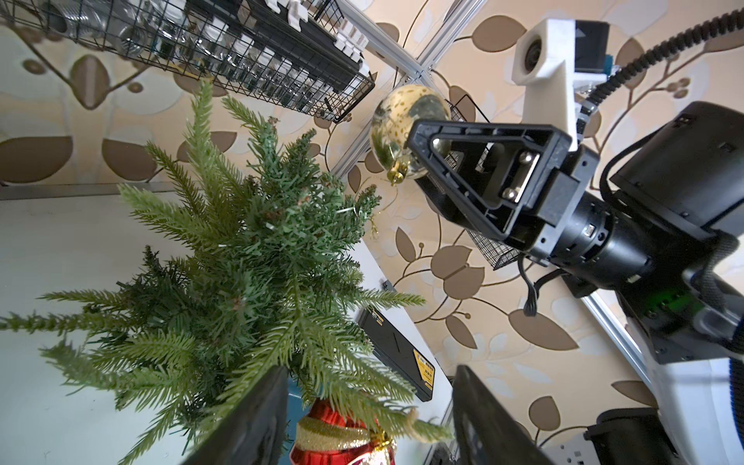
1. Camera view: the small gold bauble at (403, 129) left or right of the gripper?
Right.
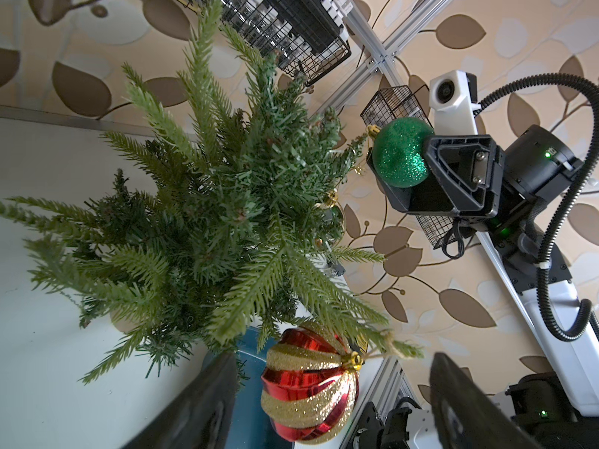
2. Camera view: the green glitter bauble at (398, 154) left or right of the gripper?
Right.
